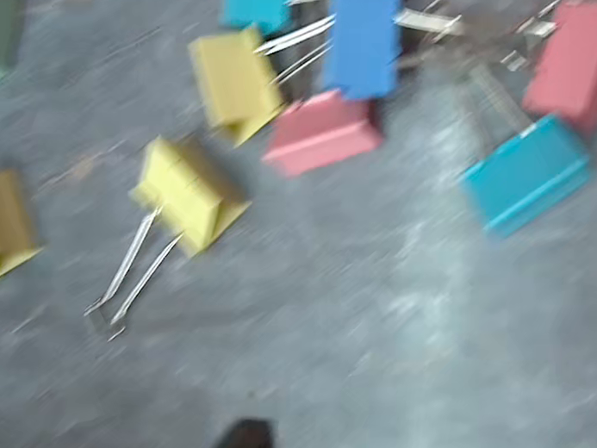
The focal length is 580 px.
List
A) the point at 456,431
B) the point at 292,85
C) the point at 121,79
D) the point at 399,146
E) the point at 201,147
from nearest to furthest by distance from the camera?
the point at 456,431 → the point at 399,146 → the point at 292,85 → the point at 201,147 → the point at 121,79

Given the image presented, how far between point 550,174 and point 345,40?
0.370ft

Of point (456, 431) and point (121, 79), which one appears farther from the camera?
point (121, 79)

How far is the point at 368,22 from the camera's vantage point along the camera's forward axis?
26.7cm

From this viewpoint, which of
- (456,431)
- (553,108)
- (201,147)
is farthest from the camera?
(201,147)

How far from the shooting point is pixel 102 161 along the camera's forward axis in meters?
0.363

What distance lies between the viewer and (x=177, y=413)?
1.072 ft

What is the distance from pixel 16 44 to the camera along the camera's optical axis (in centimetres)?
40.1

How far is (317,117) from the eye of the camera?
0.288 m

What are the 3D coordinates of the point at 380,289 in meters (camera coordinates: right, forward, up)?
(0.041, 0.283, -0.028)

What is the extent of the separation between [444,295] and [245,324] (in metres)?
0.103

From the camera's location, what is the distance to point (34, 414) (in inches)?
14.40

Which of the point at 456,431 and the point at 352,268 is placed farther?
the point at 352,268

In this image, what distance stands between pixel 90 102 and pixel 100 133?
0.064 feet

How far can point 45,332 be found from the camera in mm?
369

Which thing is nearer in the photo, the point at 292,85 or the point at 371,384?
the point at 371,384

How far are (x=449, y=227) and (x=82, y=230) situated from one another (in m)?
0.209

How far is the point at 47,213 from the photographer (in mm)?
377

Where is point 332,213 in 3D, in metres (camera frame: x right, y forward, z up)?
(0.019, 0.297, 0.006)

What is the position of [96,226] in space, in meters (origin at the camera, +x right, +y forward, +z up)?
(-0.105, 0.361, 0.003)

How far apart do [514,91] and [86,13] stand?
10.45 inches

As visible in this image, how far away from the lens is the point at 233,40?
314 mm

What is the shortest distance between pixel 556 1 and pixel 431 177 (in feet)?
0.333
